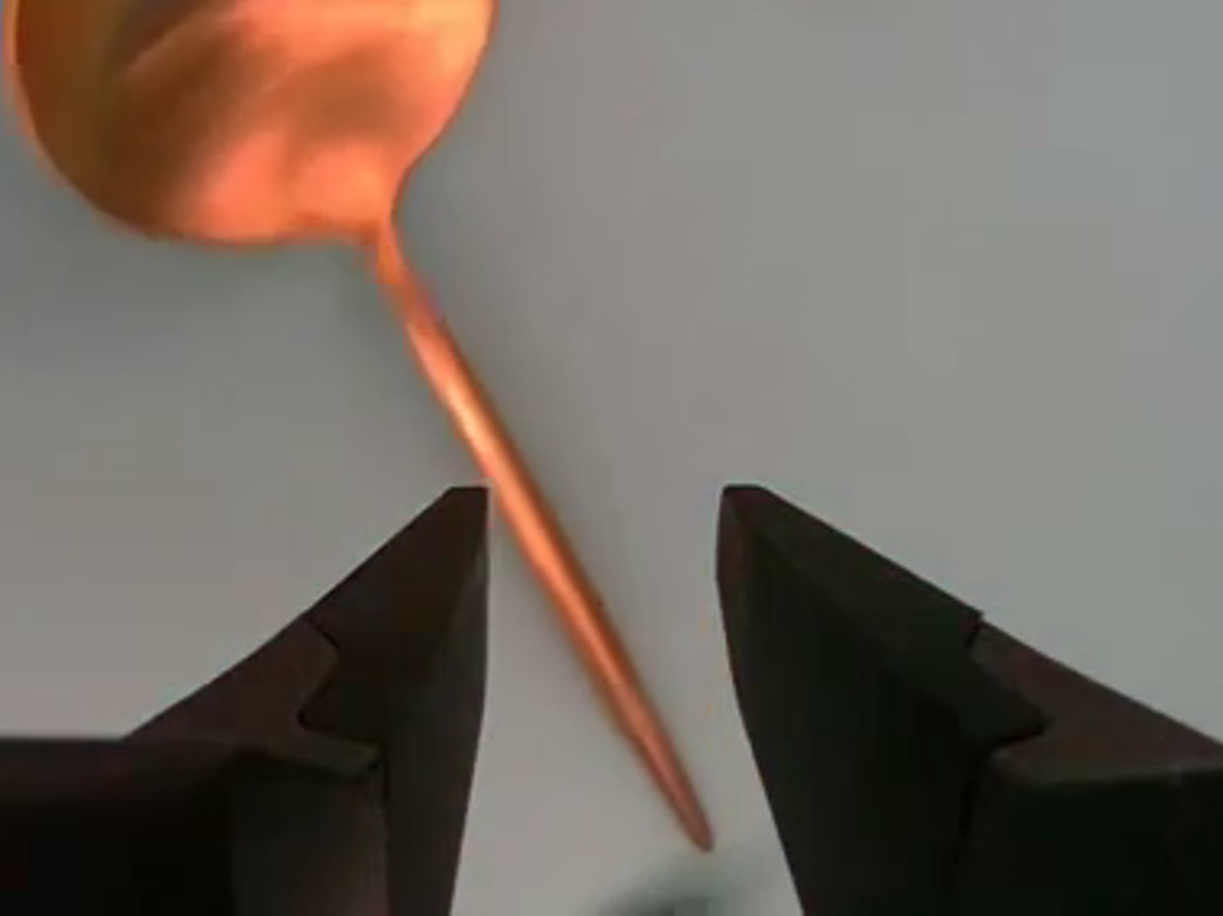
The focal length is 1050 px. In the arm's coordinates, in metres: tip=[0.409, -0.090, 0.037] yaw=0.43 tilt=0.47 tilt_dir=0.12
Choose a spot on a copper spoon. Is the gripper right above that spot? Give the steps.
Copper spoon: at (272, 49)
Spot straight below the gripper: (461, 374)
Offset right in the picture ≈ -0.021 m
Offset up in the picture ≈ 0.045 m
Picture right, in the arm's axes = (cos(yaw), sin(yaw)) = (cos(0.43), sin(0.43)) = (0.909, 0.417)
Picture up, in the arm's axes = (-sin(yaw), cos(yaw)) = (-0.417, 0.909)
Move = offset right × picture right + offset up × picture up = -0.021 × (0.909, 0.417) + 0.045 × (-0.417, 0.909) = (-0.038, 0.032) m
Target = tip + move = (0.409, -0.090) + (-0.038, 0.032) = (0.371, -0.058) m
Length of the move = √((-0.038)² + 0.032²) = 0.050 m
Lined up (within 0.02 m)? 0.050 ≥ 0.02, so no
